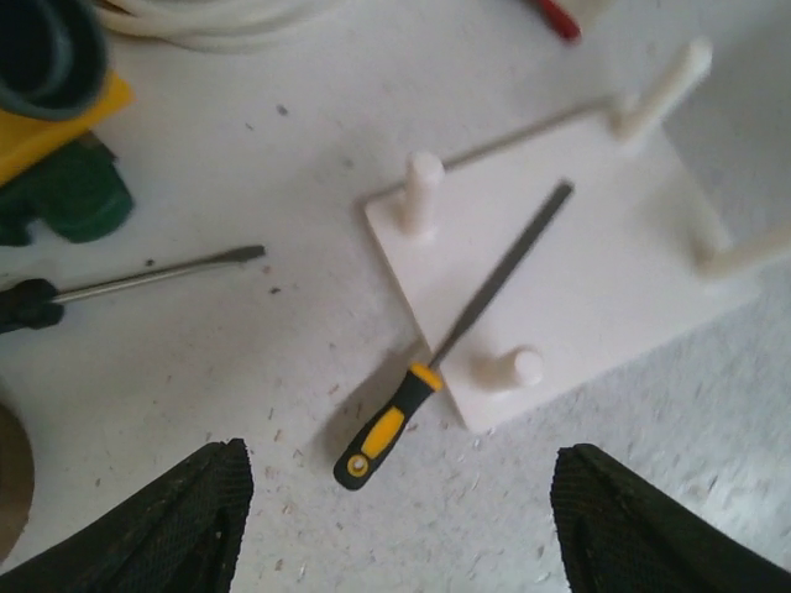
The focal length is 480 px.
- The yellow-and-black screwdriver @ (375, 441) vs. the white peg board @ (606, 289) — which is nearer the gripper?
- Between the white peg board @ (606, 289) and the yellow-and-black screwdriver @ (375, 441), the end-of-arm tool is nearest to the yellow-and-black screwdriver.
